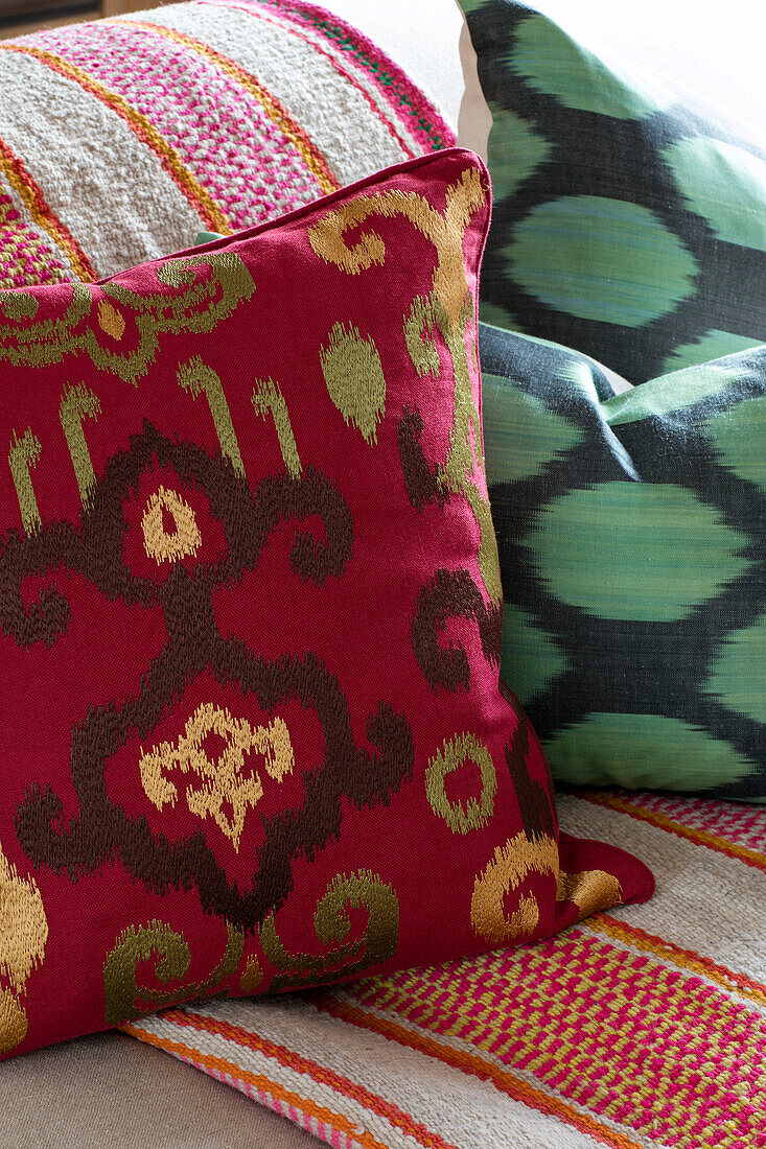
**Question:** So how far away from us is the spot at pixel 351,802 in this picture? Roughly is fine.
**Answer:** 86 cm

**Question:** So how far away from us is the green ikat cushion at pixel 631,563 in this picture? Roughly is fine.
**Answer:** 98 cm

**Question:** So how far away from us is the spot at pixel 95,798 in this picture? Roughly is fine.
**Answer:** 82 cm

